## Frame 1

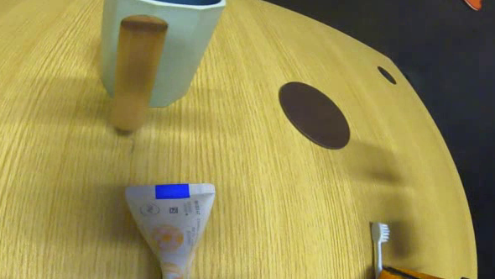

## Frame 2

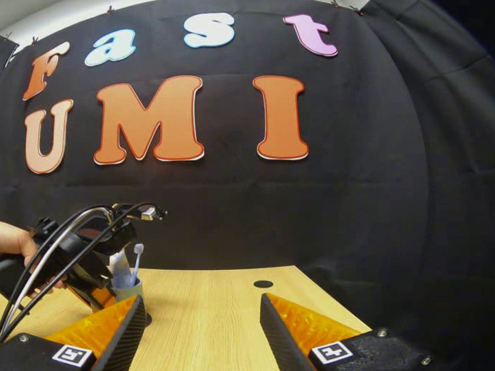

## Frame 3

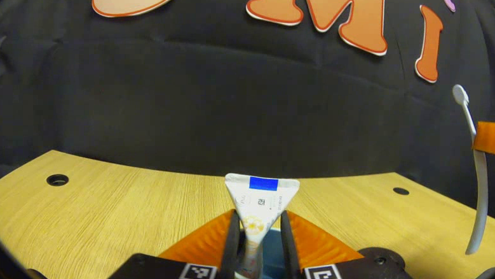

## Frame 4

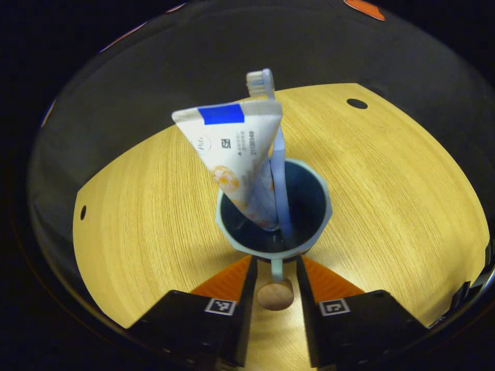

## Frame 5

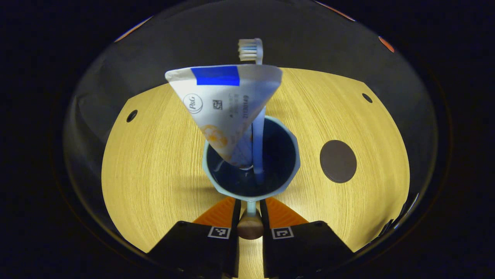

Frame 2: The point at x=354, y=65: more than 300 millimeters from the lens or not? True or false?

True.

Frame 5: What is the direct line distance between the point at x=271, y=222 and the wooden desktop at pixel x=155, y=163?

Around 293 millimeters.

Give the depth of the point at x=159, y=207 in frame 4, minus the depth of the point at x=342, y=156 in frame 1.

53 millimeters.

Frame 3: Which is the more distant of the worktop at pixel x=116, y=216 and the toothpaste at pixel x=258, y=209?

The worktop.

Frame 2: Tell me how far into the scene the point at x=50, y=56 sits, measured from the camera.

Around 578 millimeters.

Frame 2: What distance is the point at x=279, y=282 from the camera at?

Around 578 millimeters.

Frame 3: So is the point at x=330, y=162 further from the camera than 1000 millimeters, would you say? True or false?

False.

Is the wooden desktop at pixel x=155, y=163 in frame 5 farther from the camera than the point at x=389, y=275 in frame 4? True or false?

True.

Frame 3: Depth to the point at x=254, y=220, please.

Around 136 millimeters.

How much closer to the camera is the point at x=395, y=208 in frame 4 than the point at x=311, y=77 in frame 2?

453 millimeters.

